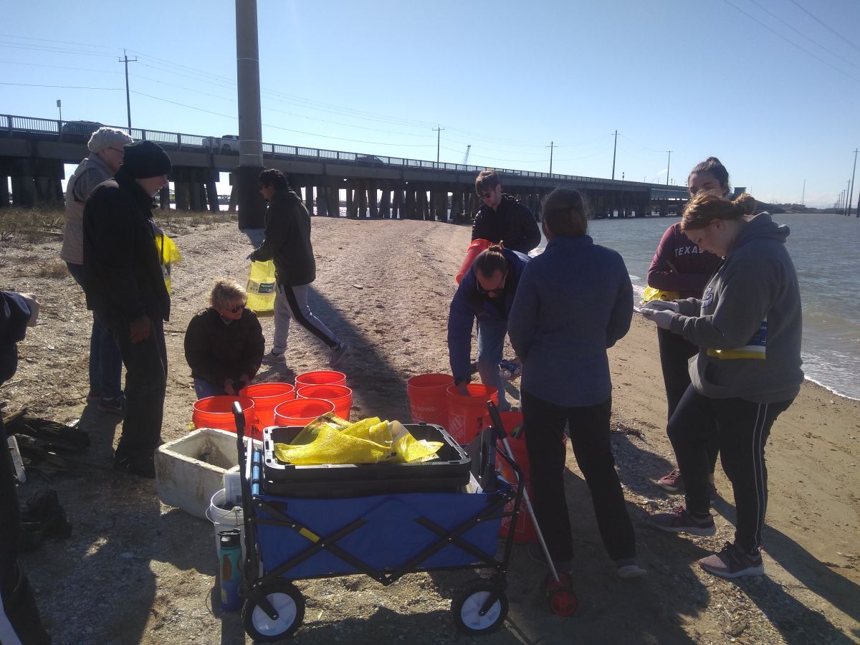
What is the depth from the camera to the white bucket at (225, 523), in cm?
263.7
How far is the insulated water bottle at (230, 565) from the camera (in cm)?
254.1
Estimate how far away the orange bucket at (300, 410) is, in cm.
387.3
